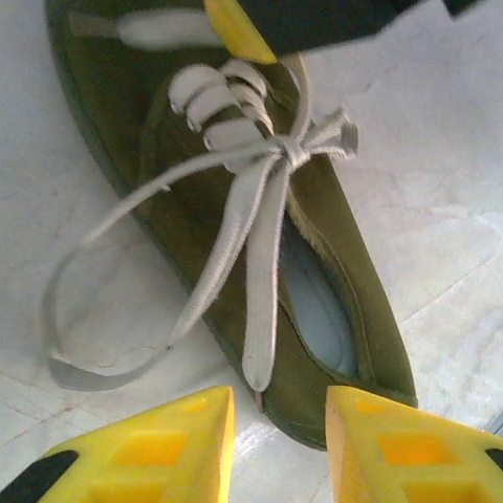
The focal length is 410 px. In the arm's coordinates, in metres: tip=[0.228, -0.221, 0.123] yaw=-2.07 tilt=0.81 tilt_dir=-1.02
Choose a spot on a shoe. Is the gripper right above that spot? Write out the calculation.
Shoe: pixel (369, 314)
Where the gripper would land: (170, 379)
Error right in the picture ~ 0.072 m
Error up in the picture ~ 0.027 m
Picture right, in the arm's axes = (cos(yaw), sin(yaw)) = (cos(-2.07), sin(-2.07)) = (-0.479, -0.878)
Picture up, in the arm's axes = (-sin(yaw), cos(yaw)) = (0.878, -0.479)
Move = error right * picture right + error up * picture up = 0.072 * (-0.479, -0.878) + 0.027 * (0.878, -0.479) = (-0.011, -0.076) m
New position = tip + move = (0.228, -0.221) + (-0.011, -0.076) = (0.217, -0.297) m
Distance to move = sqrt((-0.011)**2 + (-0.076)**2) = 0.077 m
Lined up (within 0.02 m)? 0.077 >= 0.02, so no
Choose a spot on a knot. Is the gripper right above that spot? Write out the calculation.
Knot: pixel (289, 147)
Where the gripper would land: (170, 379)
Error right in the picture ~ 0.013 m
Error up in the picture ~ 0.075 m
Picture right, in the arm's axes = (cos(yaw), sin(yaw)) = (cos(-2.07), sin(-2.07)) = (-0.479, -0.878)
Picture up, in the arm's axes = (-sin(yaw), cos(yaw)) = (0.878, -0.479)
Move = error right * picture right + error up * picture up = 0.013 * (-0.479, -0.878) + 0.075 * (0.878, -0.479) = (0.060, -0.047) m
New position = tip + move = (0.228, -0.221) + (0.060, -0.047) = (0.288, -0.268) m
Distance to move = sqrt(0.060**2 + (-0.047)**2) = 0.076 m
Lined up (within 0.02 m)? 0.076 >= 0.02, so no
